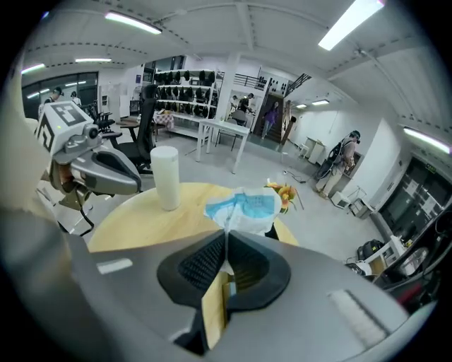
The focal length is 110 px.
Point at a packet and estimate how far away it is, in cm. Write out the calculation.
Position in the image: (244, 208)
Edges: (203, 211), (280, 211)
Apparent span = 280 - 203 = 77 px
True span ≈ 8.8 cm
Depth = focal length · true span / apparent span = 110 · 8.8 / 77 = 12.6 cm
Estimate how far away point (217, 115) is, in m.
2.804
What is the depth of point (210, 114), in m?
2.584
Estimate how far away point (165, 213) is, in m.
0.275
